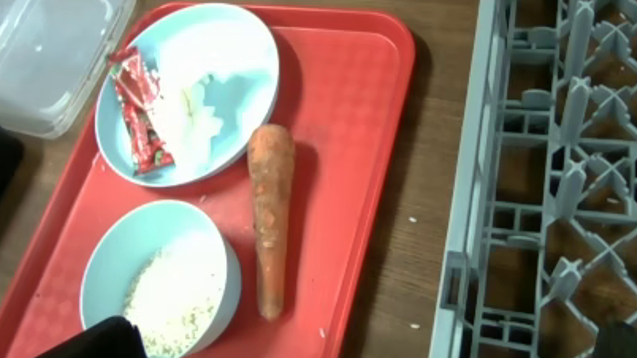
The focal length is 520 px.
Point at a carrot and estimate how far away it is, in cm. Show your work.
Location: (271, 146)
Opposite edges: (270, 125), (270, 319)
Size in the image = 319 − 125 = 194 px
Physical size ≈ 14.2 cm
Distance from the camera = focal length × physical size / size in the image = 520 × 14.2 / 194 = 38.1 cm
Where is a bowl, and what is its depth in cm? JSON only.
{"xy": [164, 220], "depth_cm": 39.0}
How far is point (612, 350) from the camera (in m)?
0.088
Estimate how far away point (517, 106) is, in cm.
37.2
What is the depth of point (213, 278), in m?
0.390
